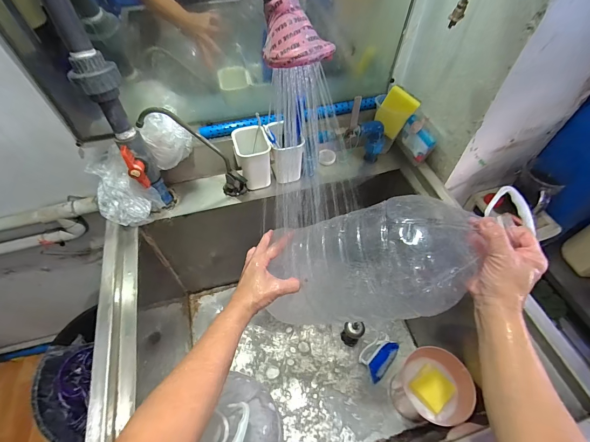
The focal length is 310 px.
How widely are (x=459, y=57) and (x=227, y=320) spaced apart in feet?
2.070

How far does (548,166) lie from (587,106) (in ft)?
0.467

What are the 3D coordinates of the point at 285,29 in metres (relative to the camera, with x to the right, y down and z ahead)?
(-0.008, -0.171, 0.274)

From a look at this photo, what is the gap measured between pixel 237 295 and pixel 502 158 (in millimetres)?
680

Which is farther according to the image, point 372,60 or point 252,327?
point 252,327

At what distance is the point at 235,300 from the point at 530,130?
0.693 m

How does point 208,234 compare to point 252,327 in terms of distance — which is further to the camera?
point 208,234

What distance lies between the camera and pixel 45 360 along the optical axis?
0.814m

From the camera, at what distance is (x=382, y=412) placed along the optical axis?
31.02 inches

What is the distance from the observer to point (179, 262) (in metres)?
0.996

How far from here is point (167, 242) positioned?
966mm

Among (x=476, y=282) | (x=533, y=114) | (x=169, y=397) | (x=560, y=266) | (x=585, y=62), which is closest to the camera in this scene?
(x=169, y=397)

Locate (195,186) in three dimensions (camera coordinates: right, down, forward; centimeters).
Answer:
(-23.6, -8.1, 72.4)

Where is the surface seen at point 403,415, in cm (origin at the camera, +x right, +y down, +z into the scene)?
(27.8, 50.0, 78.7)

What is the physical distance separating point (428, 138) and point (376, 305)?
445 mm

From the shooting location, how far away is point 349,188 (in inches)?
29.50

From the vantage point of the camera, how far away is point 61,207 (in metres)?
0.776

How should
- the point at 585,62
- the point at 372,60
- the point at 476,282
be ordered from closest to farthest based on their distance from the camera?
the point at 476,282 → the point at 585,62 → the point at 372,60

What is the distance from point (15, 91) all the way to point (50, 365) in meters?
0.693

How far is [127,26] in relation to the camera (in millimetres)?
1120

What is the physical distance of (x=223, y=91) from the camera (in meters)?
0.746

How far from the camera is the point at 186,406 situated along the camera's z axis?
1.065ft

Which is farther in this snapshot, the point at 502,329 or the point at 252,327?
the point at 252,327
